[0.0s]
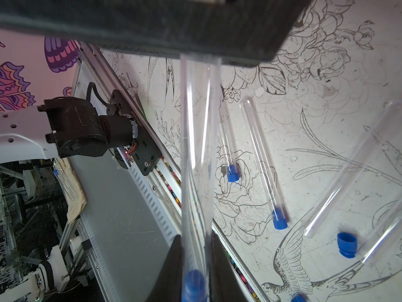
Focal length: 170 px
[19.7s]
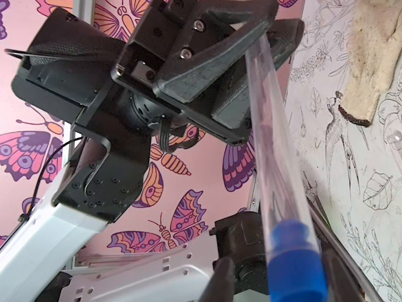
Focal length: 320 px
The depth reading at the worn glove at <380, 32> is 32.3 cm.
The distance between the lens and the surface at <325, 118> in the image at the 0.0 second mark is 18.6 cm.
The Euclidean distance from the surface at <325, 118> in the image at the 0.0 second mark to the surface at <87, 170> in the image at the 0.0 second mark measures 62.4 cm.
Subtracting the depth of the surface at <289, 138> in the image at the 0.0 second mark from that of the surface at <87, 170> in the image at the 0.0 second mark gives 33.2 cm.
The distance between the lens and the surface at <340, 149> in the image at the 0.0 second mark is 18.3 cm.
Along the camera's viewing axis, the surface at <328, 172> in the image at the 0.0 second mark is 19.1 cm out.
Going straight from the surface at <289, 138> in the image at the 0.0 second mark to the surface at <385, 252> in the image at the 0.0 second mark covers 13.5 cm.
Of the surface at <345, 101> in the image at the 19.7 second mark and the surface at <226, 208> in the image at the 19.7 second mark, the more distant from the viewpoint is the surface at <226, 208> in the image at the 19.7 second mark.
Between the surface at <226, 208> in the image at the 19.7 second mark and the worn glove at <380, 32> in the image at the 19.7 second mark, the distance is 57.3 cm.
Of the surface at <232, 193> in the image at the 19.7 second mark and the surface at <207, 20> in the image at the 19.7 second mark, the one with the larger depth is the surface at <232, 193> in the image at the 19.7 second mark.
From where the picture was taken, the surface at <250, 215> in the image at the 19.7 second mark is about 45.8 cm away.
